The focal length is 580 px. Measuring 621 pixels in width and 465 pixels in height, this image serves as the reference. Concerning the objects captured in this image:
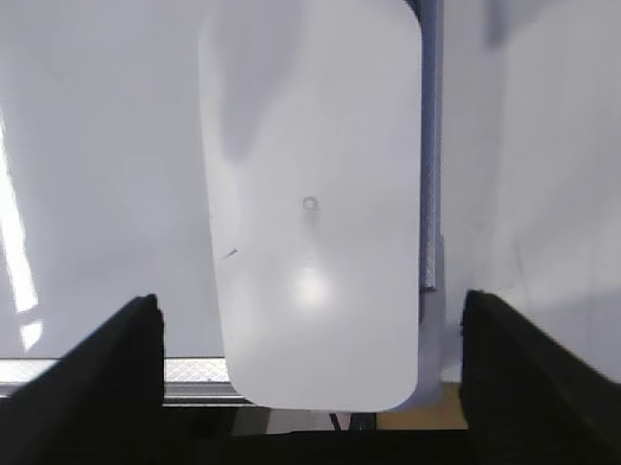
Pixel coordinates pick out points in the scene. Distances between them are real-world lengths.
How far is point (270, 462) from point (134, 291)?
9.6 cm

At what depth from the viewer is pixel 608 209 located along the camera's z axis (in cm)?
21.1

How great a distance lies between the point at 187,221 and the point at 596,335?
0.164m

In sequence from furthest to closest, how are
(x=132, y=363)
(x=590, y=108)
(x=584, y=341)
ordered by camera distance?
(x=584, y=341) > (x=590, y=108) > (x=132, y=363)

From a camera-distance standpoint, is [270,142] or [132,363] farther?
[270,142]

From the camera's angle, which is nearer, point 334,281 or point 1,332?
point 334,281

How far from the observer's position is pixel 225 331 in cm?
19.2

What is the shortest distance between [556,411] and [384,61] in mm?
112

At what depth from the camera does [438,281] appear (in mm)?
221

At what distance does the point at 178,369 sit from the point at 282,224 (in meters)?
0.087

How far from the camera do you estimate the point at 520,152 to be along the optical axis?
8.12 inches

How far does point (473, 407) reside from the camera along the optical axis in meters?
0.115

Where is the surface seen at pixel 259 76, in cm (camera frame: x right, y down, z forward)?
(-1.5, -4.6, 16.9)

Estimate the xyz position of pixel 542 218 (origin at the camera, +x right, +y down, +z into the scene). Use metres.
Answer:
(0.085, -0.005, 0.214)

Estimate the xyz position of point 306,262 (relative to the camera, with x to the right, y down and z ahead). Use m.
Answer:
(-0.001, 0.009, 0.181)

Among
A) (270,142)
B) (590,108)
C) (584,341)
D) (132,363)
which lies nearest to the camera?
(132,363)

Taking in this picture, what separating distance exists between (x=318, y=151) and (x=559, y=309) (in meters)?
0.121

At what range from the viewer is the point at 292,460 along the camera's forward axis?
258 millimetres

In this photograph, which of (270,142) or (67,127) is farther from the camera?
(67,127)

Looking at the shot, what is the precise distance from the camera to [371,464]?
0.834 feet

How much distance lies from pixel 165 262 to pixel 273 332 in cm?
6.1

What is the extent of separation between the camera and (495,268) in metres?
0.222

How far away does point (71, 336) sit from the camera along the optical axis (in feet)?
0.781
